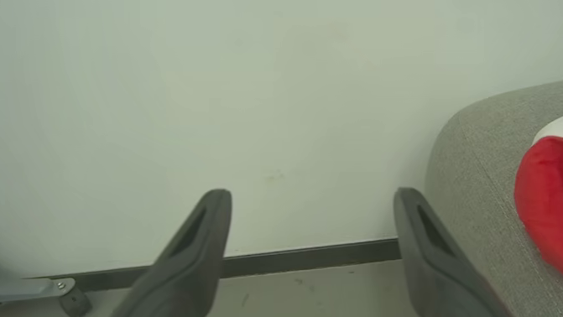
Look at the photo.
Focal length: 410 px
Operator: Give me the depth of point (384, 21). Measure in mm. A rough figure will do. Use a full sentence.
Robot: The range from the camera to point (384, 21) is 538 millimetres.
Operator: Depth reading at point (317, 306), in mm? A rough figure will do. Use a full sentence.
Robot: From the viewpoint of this photo, point (317, 306) is 698 millimetres away.
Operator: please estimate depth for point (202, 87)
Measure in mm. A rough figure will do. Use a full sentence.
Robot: Point (202, 87) has a depth from the camera of 626 millimetres.
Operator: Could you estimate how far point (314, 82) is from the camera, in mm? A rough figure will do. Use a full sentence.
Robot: The estimated depth of point (314, 82) from the camera is 596 millimetres.
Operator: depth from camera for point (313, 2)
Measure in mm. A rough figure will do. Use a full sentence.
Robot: The scene depth at point (313, 2) is 544 millimetres.
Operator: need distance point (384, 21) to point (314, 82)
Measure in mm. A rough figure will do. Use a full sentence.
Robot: The direct distance between point (384, 21) and point (314, 82) works out to 127 millimetres.
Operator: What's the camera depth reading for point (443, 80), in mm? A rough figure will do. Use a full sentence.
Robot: From the viewpoint of this photo, point (443, 80) is 560 millimetres away.
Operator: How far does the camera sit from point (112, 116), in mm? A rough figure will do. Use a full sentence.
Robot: As far as I can tell, point (112, 116) is 673 millimetres from the camera.
